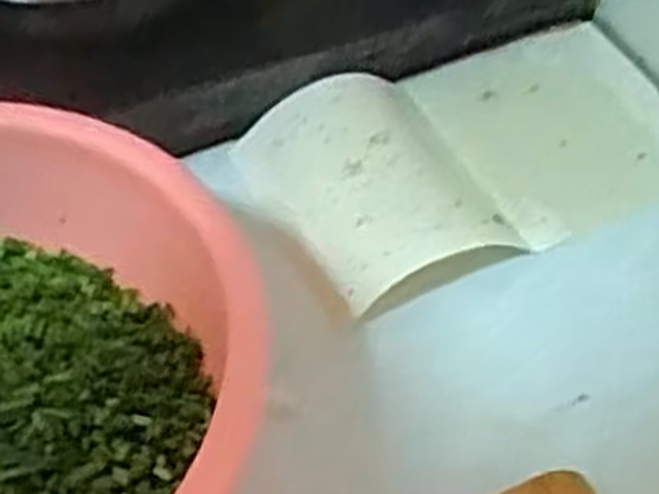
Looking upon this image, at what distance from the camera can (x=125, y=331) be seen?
0.500 metres

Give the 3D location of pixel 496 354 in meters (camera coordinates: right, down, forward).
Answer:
(0.078, 0.050, 0.540)

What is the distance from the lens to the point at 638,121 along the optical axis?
24.94 inches

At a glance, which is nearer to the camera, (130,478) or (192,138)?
(130,478)

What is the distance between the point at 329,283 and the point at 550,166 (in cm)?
13.6

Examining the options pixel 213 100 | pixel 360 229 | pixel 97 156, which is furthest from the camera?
pixel 213 100

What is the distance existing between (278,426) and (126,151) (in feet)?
0.465

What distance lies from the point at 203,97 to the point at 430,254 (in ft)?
0.521

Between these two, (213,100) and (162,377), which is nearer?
(162,377)

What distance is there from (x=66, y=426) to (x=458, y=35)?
0.338 metres

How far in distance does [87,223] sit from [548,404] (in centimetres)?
22.5

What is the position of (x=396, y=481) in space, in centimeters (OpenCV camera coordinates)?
(3.0, 10.5, 51.3)

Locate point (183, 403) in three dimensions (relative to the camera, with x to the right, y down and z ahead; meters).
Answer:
(-0.058, 0.063, 0.464)

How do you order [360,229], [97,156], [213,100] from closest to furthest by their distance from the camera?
[97,156] → [360,229] → [213,100]

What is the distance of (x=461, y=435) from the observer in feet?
1.713

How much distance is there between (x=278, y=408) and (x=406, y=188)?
0.128 m

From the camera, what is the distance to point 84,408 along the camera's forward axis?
0.456 metres

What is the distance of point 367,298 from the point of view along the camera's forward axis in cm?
55.2

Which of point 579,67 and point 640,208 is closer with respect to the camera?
point 640,208

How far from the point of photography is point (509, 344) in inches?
21.37

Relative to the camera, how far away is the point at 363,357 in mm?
545

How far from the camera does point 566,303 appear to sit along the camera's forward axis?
21.76 inches

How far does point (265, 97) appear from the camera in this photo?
0.627 meters
